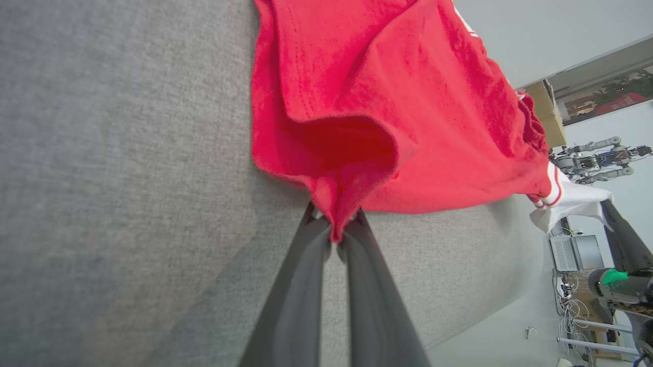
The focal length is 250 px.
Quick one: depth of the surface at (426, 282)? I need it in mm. Around 171 mm
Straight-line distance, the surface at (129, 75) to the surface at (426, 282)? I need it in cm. Around 19.3 cm
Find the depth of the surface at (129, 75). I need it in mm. Around 75 mm
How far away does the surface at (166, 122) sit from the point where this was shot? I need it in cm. Around 8.1 cm
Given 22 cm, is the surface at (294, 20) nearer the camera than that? Yes
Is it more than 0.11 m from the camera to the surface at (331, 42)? Yes
